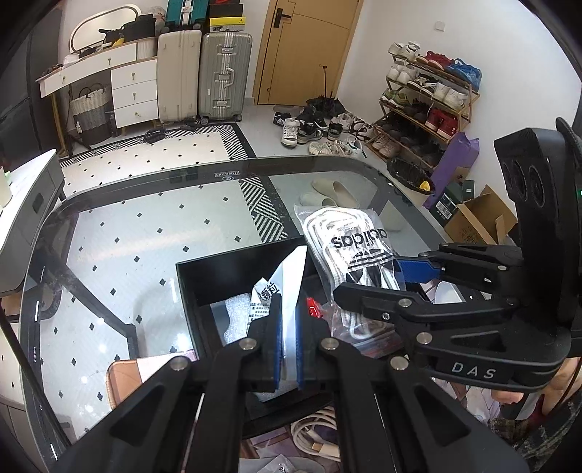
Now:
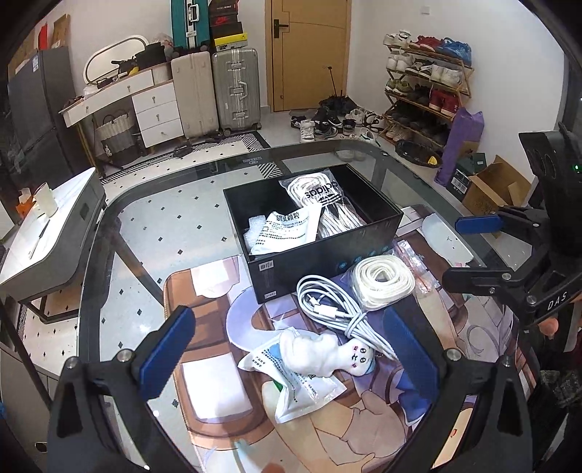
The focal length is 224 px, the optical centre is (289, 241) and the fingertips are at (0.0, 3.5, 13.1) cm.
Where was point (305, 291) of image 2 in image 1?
[301, 427]
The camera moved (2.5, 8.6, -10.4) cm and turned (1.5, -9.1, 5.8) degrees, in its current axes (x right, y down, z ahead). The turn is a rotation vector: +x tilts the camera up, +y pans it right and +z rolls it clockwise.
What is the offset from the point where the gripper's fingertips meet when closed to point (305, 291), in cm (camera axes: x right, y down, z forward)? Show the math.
Same point in image 1: (301, 427)
Lens distortion: too large to triangulate
Depth by eye ≈ 21.8 cm
Right of the camera = (x − centre x) × depth ÷ focal length = (305 − 289) × 21.8 ÷ 224 = 1.6 cm
Down from the camera = (y − centre y) × depth ÷ focal length = (291 − 241) × 21.8 ÷ 224 = 4.9 cm
Offset = (right, down, depth) − fingertips = (1.6, 4.9, 21.8) − (0.0, 3.5, 13.1) = (1.6, 1.4, 8.7) cm
Would the fingertips close on that exact spot? no
